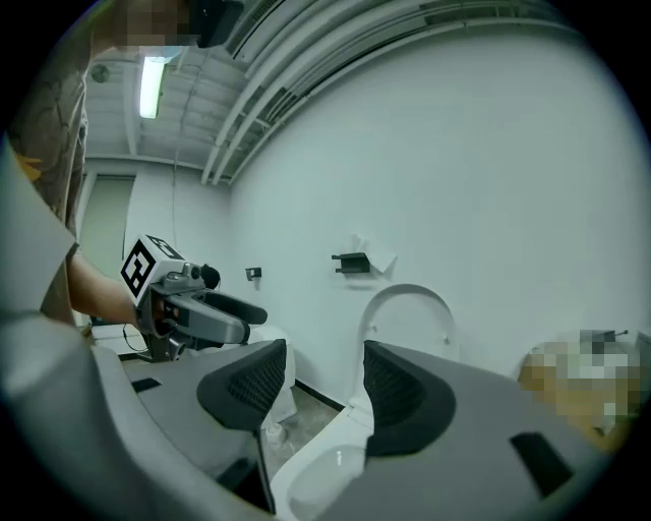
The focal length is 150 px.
Prompt: Where in the image can you see any seat?
Response: (409, 311)

